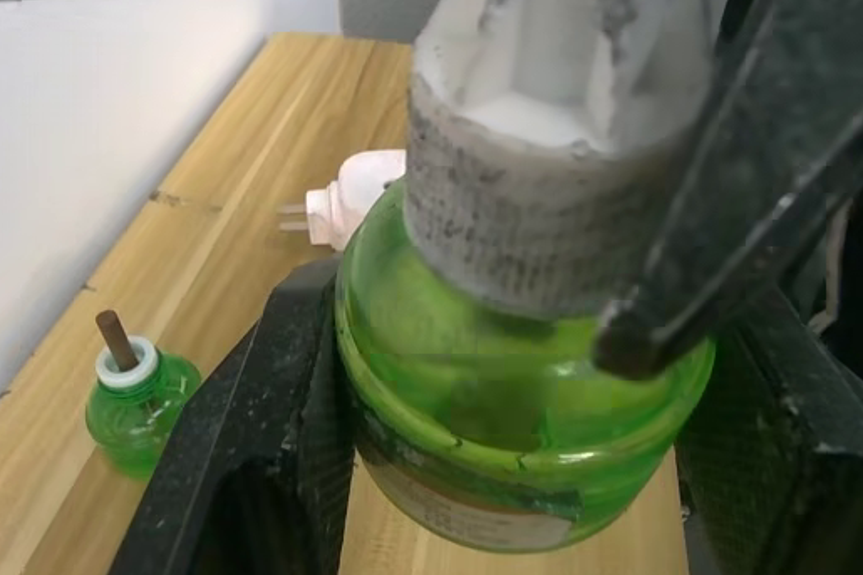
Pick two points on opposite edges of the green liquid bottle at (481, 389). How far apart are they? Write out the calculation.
True span ~ 3.7 cm
Endpoints: (334, 314), (651, 476)
Apparent span = sqrt((651 - 334)**2 + (476 - 314)**2) = 356 px
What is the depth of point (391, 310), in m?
0.063
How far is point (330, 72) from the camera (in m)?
0.483
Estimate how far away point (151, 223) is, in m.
0.351
